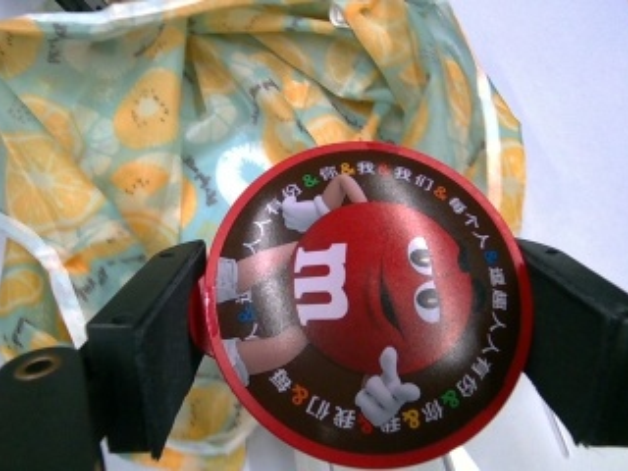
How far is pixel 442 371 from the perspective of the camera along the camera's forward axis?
0.079 meters

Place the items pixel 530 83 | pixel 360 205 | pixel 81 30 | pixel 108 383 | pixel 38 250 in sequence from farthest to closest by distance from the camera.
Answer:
1. pixel 530 83
2. pixel 81 30
3. pixel 38 250
4. pixel 360 205
5. pixel 108 383

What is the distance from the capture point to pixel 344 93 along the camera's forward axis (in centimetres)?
26.1

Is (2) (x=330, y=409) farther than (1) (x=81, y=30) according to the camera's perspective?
No

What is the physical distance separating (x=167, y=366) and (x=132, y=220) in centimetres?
16.9

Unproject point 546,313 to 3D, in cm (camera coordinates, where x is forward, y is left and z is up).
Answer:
(7.9, -4.3, -1.4)

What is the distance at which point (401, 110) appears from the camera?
26.5cm

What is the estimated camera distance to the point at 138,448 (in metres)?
0.067

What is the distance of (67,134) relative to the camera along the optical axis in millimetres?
224

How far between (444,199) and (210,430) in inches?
5.45

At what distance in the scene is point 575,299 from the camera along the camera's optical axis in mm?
71

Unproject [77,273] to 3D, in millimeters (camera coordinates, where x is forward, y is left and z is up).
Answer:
(169, 93, -15)

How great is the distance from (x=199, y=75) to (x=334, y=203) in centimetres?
19.9

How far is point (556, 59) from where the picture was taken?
32.9 cm

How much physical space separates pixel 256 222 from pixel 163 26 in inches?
7.69

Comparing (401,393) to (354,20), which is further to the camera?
(354,20)

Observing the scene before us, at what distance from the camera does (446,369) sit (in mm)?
79

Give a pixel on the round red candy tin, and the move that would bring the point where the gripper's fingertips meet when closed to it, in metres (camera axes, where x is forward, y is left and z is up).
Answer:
[364,299], offset (-0.031, 0.000, -0.006)
